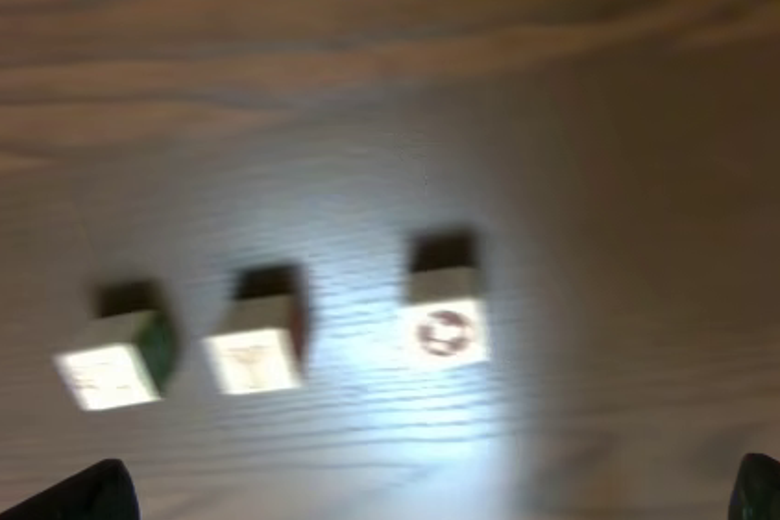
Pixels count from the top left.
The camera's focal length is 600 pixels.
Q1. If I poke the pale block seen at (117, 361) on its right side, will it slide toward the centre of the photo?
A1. No

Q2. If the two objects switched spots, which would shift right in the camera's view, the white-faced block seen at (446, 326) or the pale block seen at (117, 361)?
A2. The pale block

